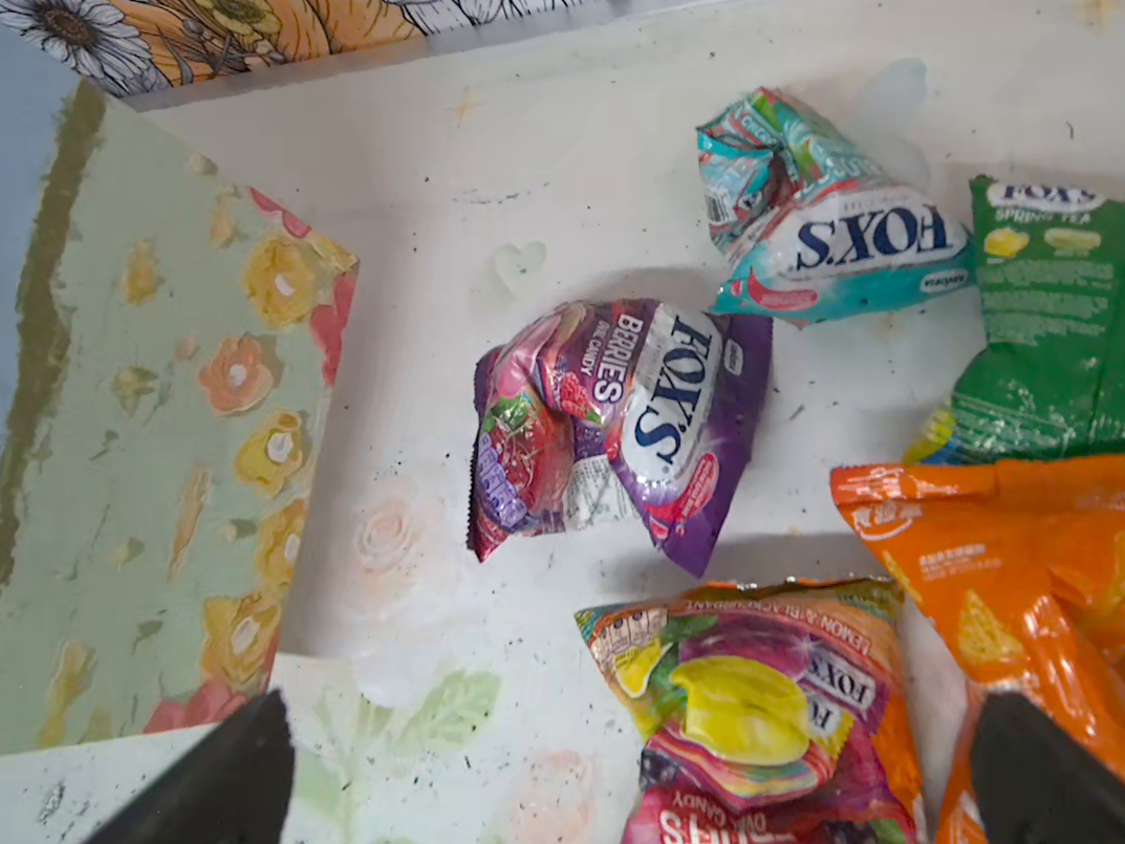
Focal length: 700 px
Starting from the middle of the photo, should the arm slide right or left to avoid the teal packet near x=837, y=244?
left

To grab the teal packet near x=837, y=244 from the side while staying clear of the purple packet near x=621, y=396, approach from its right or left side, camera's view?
right

